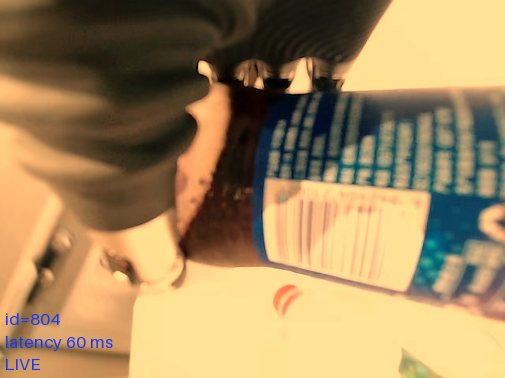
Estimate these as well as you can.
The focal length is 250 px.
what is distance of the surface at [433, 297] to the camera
7.0 cm
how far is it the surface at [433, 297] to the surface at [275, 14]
8.5 cm
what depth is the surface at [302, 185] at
6.6 cm
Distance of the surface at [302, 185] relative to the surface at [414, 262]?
3.5 cm
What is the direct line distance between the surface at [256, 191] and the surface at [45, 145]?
5.1 cm
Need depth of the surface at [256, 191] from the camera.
7.4 cm
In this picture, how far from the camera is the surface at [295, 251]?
7.7 cm
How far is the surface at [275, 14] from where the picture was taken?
5.8 cm
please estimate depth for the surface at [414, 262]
6.6 cm
